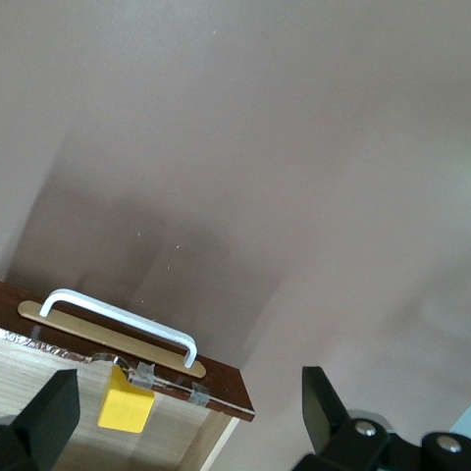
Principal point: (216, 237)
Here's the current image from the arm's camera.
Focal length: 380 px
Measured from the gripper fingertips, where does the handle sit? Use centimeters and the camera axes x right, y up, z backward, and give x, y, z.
(-13.1, 0.1, -20.7)
